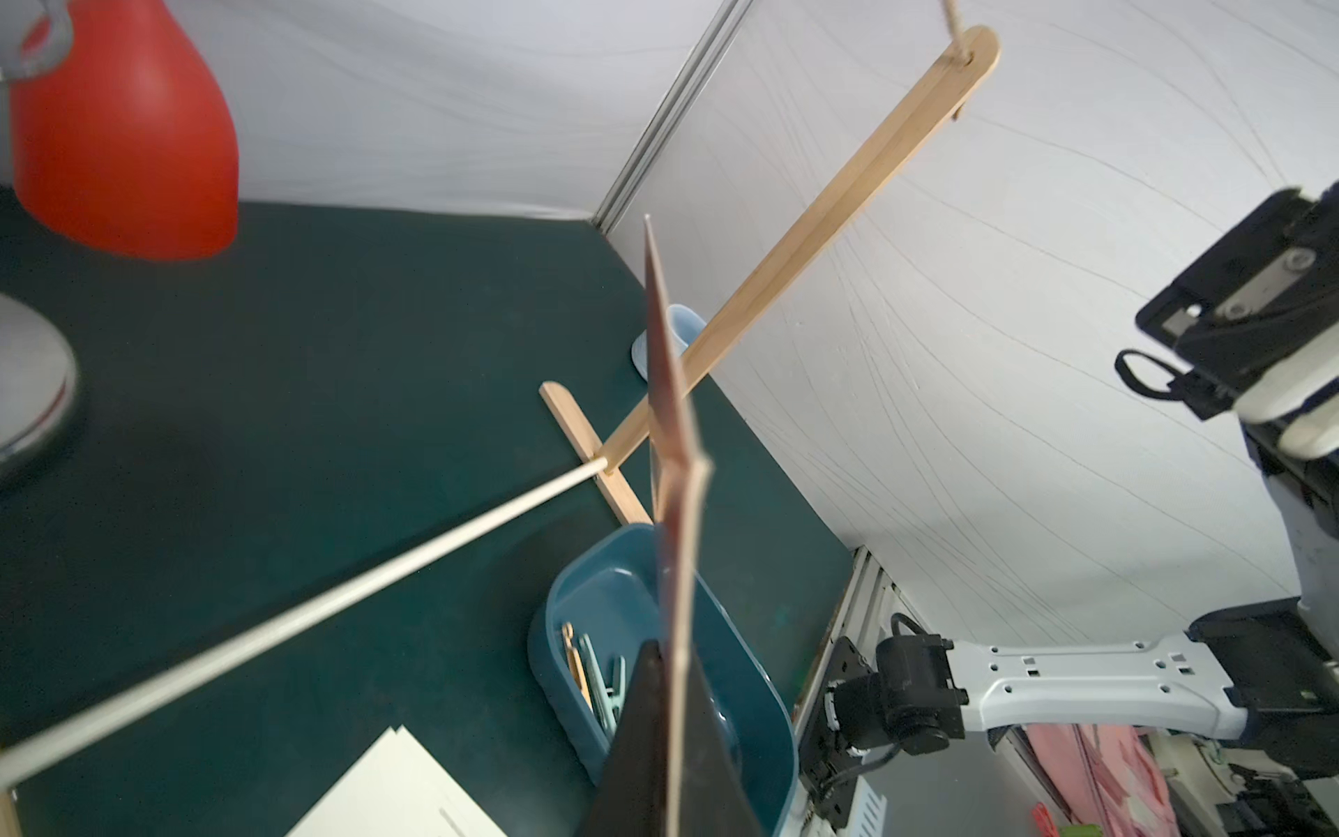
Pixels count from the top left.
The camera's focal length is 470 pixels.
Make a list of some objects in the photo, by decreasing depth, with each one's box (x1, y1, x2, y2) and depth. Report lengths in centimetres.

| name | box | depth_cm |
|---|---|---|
| pink cloth | [1027, 725, 1179, 837] | 72.3 |
| blue plastic tray | [528, 525, 798, 834] | 45.1 |

